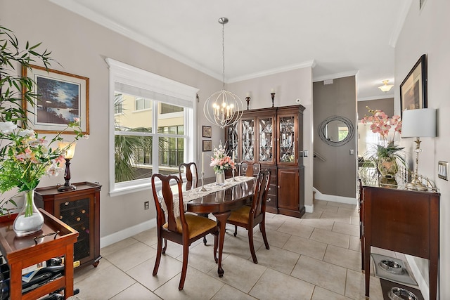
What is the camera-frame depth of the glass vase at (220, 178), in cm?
270.1
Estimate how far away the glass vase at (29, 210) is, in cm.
129.1
